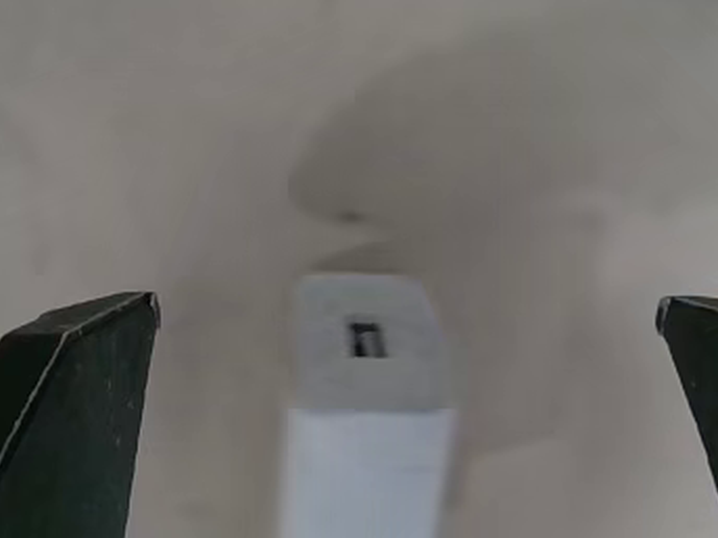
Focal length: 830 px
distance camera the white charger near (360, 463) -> ~10.8 cm
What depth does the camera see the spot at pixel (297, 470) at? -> ~10.9 cm
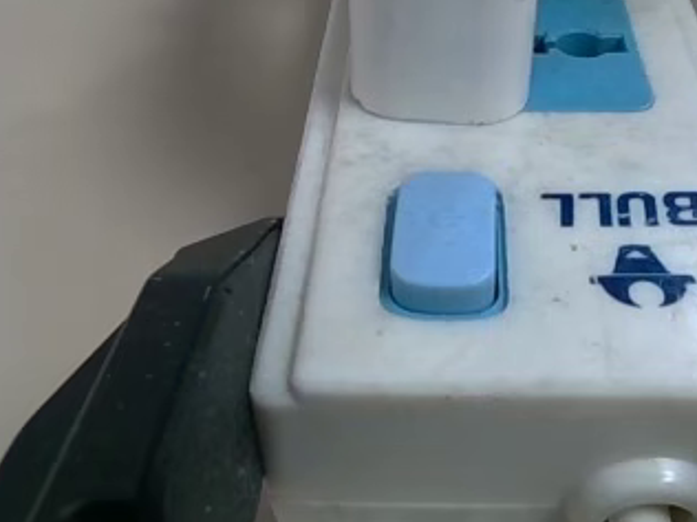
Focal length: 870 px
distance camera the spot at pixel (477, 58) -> ~10.1 cm
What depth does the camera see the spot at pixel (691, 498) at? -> ~8.4 cm
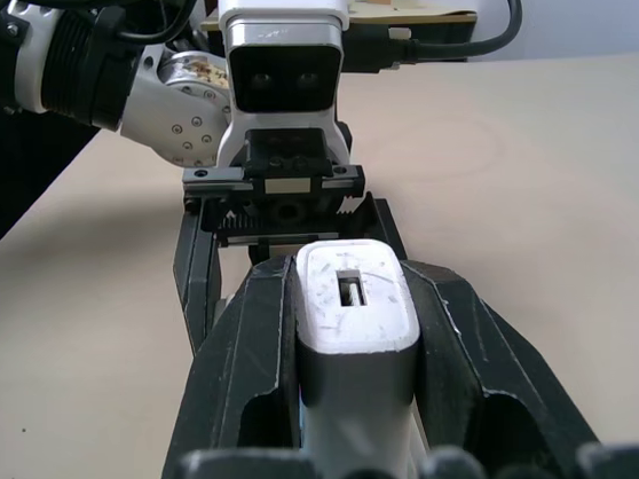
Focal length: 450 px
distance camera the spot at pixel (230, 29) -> ~15.4 cm
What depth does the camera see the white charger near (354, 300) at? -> ~8.5 cm
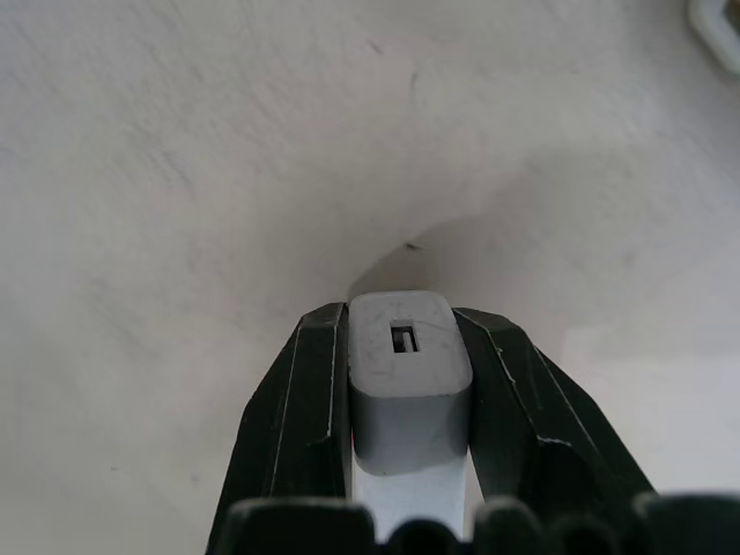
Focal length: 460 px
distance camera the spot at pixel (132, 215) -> ~10.1 cm
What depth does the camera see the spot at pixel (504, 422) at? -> ~6.8 cm
